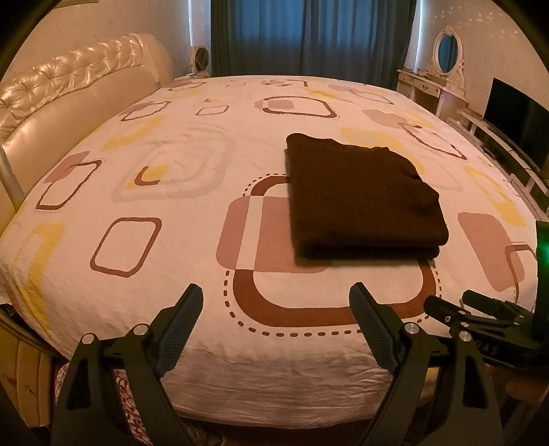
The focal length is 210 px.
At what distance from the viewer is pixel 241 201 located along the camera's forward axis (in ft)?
0.97

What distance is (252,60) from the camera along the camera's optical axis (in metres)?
2.22

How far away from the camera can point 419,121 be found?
680mm

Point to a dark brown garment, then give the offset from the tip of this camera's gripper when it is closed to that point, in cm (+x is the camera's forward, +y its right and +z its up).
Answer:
[360,199], offset (11.0, 10.3, 7.2)

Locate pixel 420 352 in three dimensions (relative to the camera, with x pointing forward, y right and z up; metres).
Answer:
(0.055, 0.054, -0.046)

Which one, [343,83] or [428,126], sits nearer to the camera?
[428,126]

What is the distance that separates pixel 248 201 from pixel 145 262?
0.16 m

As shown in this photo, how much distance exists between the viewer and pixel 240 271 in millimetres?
219

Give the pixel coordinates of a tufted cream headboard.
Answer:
(69,96)

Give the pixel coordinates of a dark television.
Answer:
(515,120)

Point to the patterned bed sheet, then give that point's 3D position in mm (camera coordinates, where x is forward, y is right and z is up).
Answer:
(172, 172), at (357, -199, 111)

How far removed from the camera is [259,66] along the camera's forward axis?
89.92 inches

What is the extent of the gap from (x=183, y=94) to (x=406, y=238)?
122.2 cm

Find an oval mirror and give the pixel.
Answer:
(446, 55)

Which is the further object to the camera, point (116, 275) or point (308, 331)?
point (116, 275)

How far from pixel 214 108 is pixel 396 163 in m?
0.62

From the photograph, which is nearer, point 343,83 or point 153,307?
point 153,307

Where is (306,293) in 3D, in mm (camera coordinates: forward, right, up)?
(203, 30, -63)

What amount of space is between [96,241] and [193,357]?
0.796 ft

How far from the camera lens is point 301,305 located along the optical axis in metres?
0.19

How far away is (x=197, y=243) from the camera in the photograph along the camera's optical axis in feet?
0.80

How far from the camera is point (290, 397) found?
15.0 centimetres
